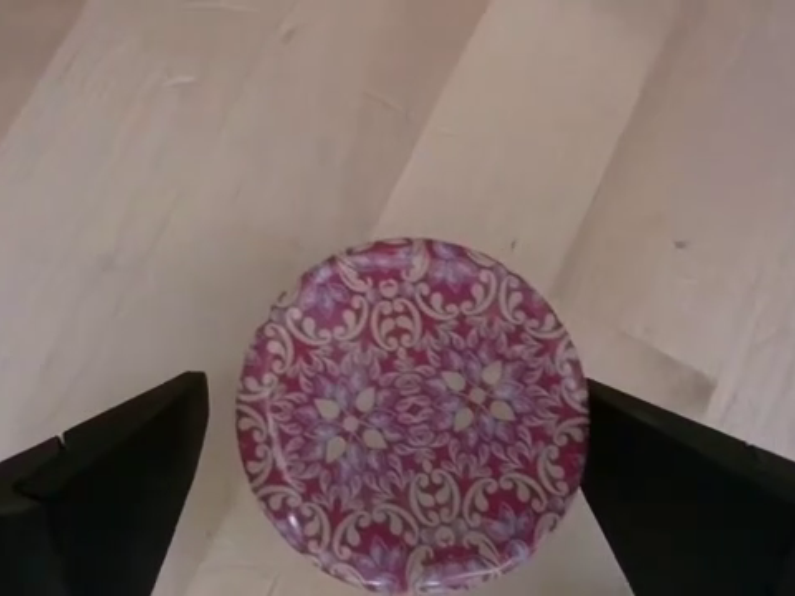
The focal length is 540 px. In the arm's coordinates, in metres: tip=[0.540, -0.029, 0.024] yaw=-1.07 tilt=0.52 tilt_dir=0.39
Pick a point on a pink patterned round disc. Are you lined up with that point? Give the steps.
Pink patterned round disc: pixel (413, 394)
Where the gripper would land: (380, 397)
Gap right in the image ≈ 0.001 m
Gap up in the image ≈ 0.000 m
Image right, in the arm's axes = (cos(yaw), sin(yaw)) = (cos(-1.07), sin(-1.07)) = (0.480, -0.877)
Image up, in the arm's axes = (-sin(yaw), cos(yaw)) = (0.877, 0.480)
Move = gap right × image right + gap up × image up = 0.001 × (0.480, -0.877) + 0.000 × (0.877, 0.480) = (0.000, -0.001) m
Target = tip + move = (0.540, -0.029) + (0.000, -0.001) = (0.540, -0.030) m
Distance to move = √(0.000² + (-0.001)²) = 0.001 m
Lined up (within 0.02 m)? 0.001 < 0.02, so yes
